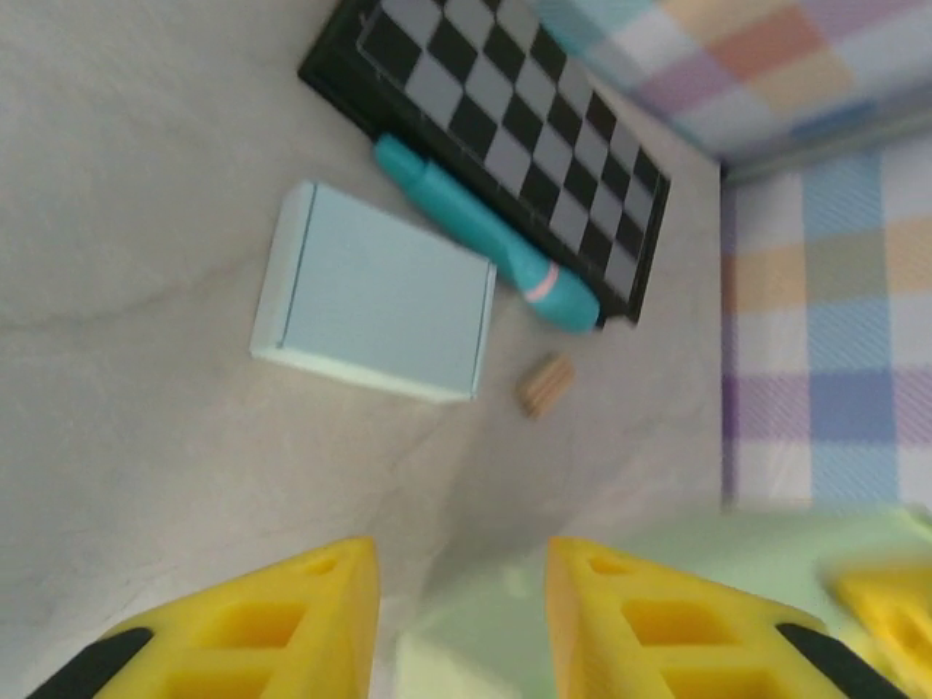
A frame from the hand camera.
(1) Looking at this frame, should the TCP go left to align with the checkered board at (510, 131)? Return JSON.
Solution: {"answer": false}
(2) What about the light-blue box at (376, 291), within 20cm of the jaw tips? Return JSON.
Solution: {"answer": false}
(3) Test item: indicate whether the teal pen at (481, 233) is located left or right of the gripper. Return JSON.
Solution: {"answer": "right"}
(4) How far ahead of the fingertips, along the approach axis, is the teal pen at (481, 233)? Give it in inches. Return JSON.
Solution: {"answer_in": 14.4}
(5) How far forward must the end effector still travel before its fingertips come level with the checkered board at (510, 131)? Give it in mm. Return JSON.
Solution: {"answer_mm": 413}
